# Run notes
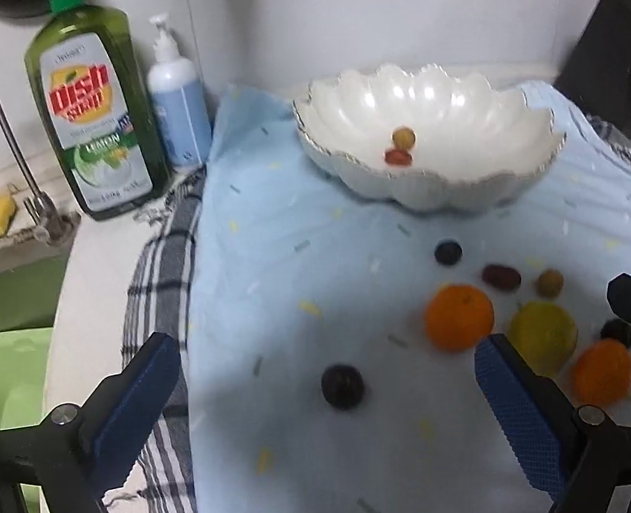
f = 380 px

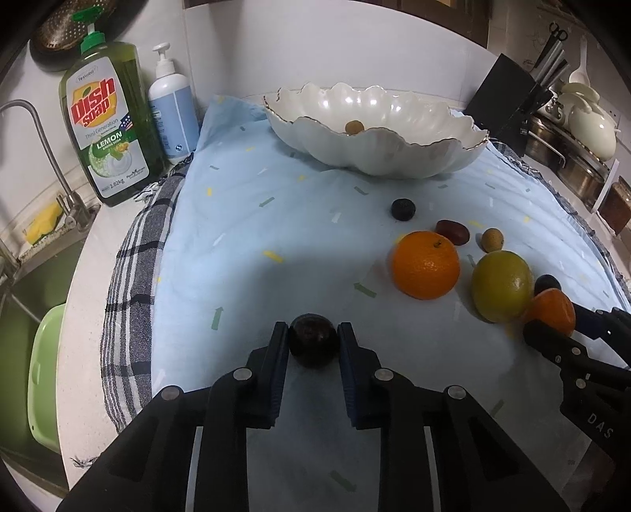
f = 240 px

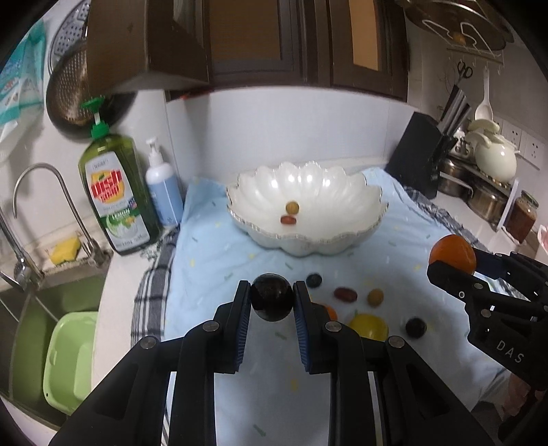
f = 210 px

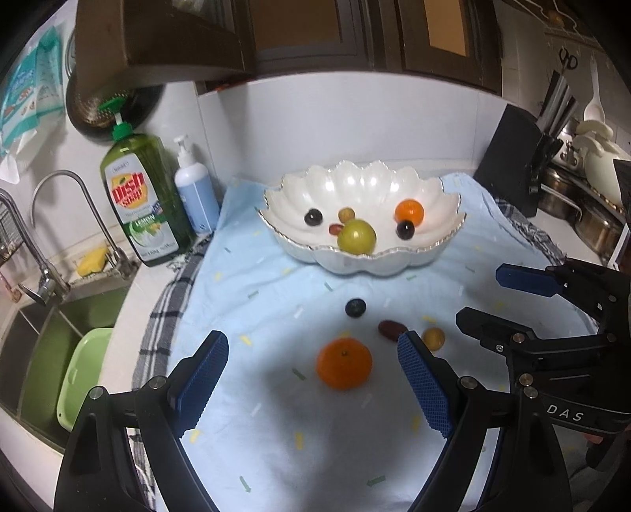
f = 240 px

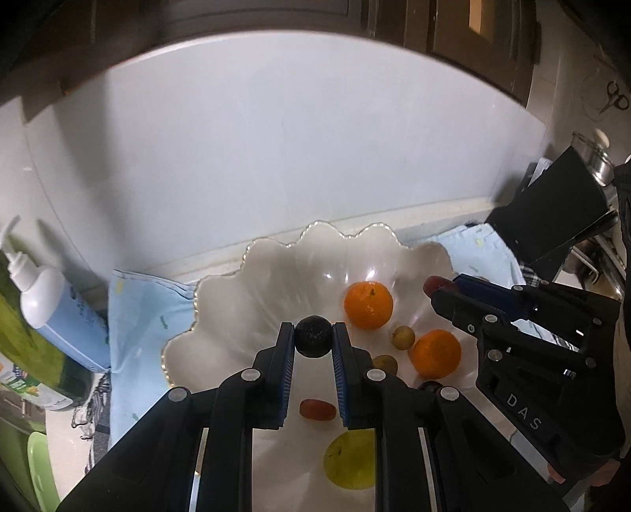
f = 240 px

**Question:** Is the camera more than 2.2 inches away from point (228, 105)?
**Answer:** yes

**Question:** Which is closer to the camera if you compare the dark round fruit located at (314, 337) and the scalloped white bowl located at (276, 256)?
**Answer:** dark round fruit

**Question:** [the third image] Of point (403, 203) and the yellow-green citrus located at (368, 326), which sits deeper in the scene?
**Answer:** point (403, 203)

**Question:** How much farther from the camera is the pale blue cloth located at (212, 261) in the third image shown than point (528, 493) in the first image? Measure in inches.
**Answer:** 6.4

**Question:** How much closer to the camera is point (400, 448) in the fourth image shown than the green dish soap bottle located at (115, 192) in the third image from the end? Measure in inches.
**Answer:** 5.1

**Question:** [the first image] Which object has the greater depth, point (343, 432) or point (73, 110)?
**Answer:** point (73, 110)

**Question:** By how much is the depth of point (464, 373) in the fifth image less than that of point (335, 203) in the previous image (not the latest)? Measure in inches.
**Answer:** 9.4

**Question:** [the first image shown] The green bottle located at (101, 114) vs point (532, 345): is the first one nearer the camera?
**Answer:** no

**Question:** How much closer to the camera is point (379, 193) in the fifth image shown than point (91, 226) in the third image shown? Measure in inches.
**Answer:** 4.7

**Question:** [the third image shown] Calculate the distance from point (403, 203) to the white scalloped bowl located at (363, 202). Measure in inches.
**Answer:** 6.2

